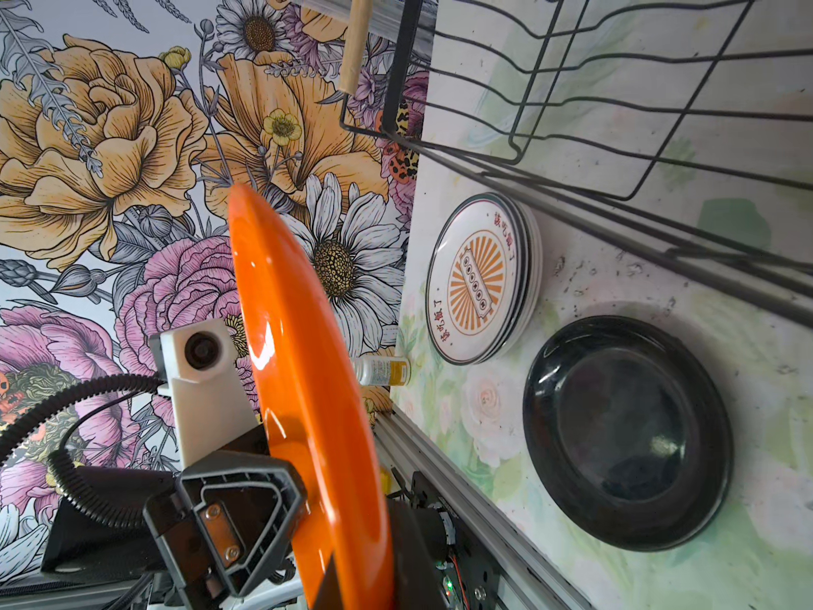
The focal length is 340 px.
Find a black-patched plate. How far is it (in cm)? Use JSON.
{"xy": [626, 426], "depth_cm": 24.0}
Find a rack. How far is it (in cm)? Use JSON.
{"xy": [705, 73], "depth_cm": 22.2}
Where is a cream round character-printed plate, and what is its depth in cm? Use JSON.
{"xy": [480, 260], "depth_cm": 38.6}
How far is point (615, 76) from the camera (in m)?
0.279
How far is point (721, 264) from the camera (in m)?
0.206
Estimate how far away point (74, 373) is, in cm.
57.1
